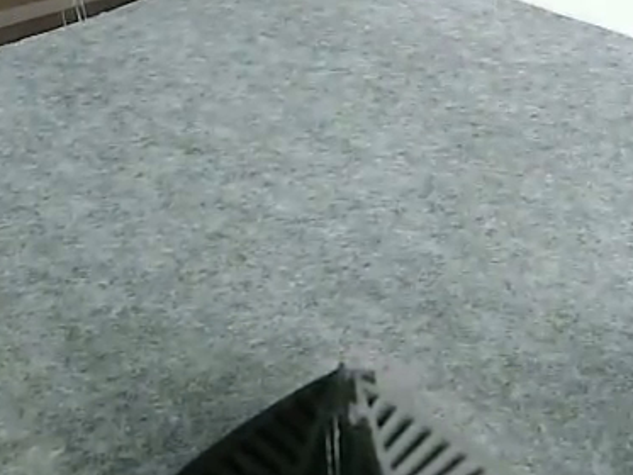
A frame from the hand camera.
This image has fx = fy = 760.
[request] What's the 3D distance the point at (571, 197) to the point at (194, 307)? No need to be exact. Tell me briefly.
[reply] approx 7in
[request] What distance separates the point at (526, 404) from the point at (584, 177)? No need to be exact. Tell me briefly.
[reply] About 5in apart.
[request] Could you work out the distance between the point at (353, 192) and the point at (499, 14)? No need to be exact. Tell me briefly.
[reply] Roughly 8in.
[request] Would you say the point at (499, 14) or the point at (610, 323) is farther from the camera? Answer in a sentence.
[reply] The point at (499, 14) is the farther one.
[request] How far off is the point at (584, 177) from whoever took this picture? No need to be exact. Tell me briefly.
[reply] Maybe 13in.
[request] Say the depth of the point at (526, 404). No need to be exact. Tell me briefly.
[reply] About 9in from the camera.
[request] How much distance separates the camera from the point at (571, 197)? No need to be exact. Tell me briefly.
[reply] Looks like 13in.
